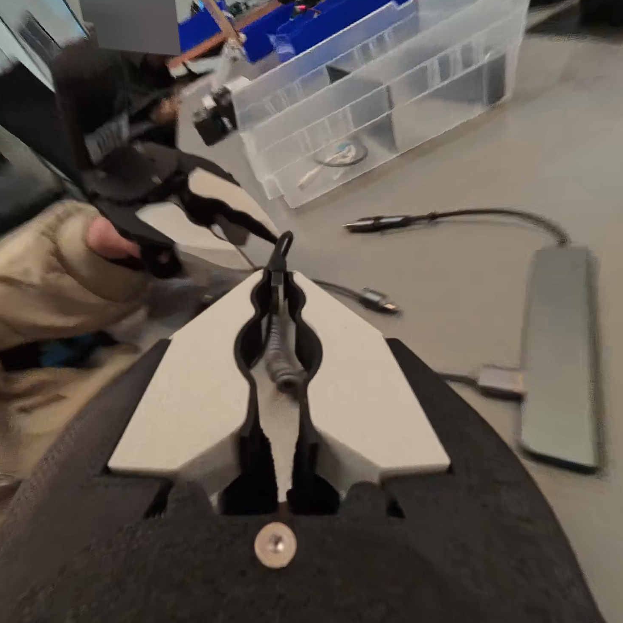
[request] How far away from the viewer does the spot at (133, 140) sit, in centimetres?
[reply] 137.0 cm
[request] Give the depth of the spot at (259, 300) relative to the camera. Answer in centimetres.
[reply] 11.6 cm
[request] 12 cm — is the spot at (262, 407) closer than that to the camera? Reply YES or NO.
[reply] NO
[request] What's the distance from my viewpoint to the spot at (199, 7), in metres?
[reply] 1.774 m
